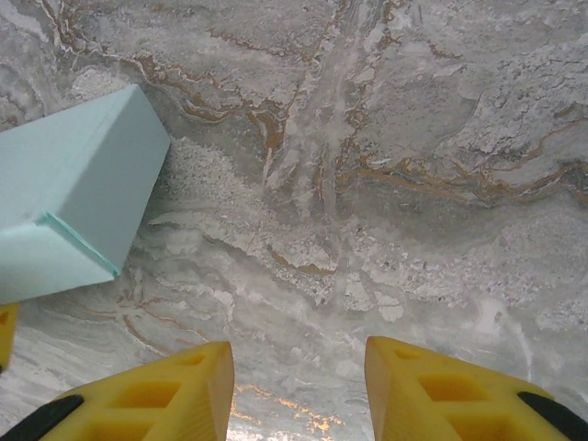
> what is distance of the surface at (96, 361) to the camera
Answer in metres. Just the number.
0.226
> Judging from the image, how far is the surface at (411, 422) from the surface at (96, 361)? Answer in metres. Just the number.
0.227
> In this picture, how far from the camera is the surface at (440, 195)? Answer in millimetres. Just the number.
182
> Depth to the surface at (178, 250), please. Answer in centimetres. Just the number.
21.8
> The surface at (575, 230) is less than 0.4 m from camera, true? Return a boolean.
true
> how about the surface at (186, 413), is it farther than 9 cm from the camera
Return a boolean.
false
